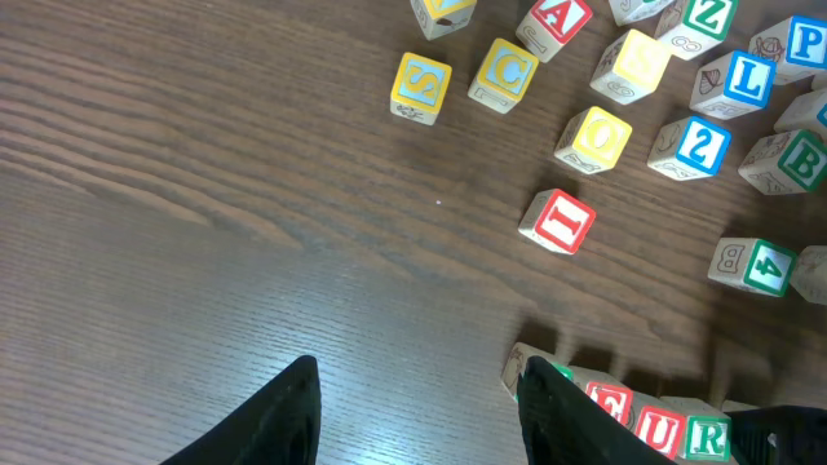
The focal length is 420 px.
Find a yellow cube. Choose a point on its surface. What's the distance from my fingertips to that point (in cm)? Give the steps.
Where the fingertips would meet: at (412, 381), depth ≈ 9.5 cm
Yellow cube: at (423, 76), depth ≈ 24.5 cm
Forward = object depth − fingertip depth = 24.5 − 9.5 = 15.0 cm
Right of the fingertips ≈ 0.5 cm
Down from the fingertips ≈ -12.5 cm
Distance = √(forward² + right² + down²) = √(15.0² + 0.5² + (-12.5)²) = 19.5 cm
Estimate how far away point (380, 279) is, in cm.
27.5
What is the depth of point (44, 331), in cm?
26.1
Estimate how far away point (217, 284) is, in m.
0.268
